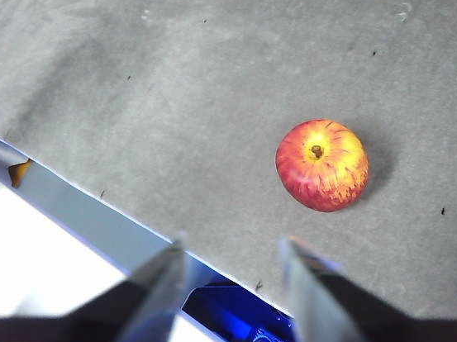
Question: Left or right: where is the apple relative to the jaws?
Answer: right

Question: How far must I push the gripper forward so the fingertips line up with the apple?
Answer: approx. 148 mm

